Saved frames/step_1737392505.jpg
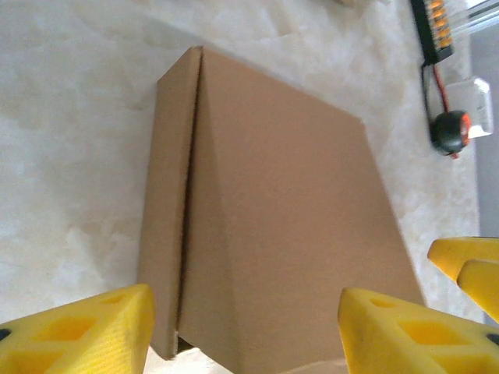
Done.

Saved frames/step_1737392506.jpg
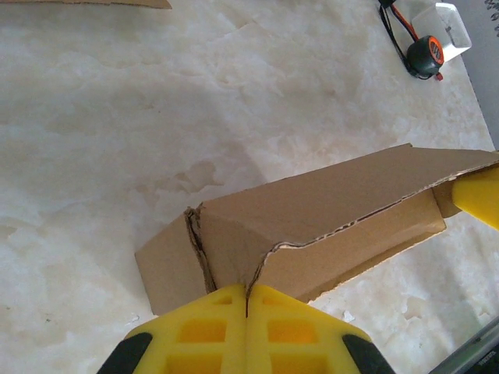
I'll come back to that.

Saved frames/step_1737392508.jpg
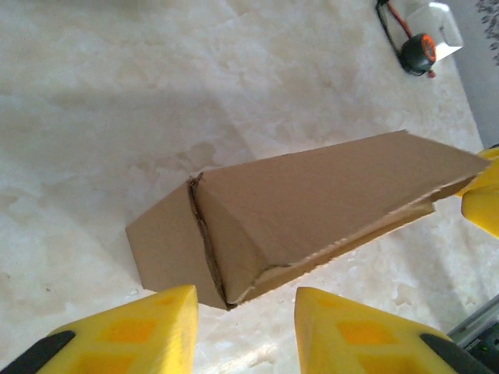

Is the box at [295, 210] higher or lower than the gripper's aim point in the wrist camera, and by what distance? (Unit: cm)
0.9 centimeters up.

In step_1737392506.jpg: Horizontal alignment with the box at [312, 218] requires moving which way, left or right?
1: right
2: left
1

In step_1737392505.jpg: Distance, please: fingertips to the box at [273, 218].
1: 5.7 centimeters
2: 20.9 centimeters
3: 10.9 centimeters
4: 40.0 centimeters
1

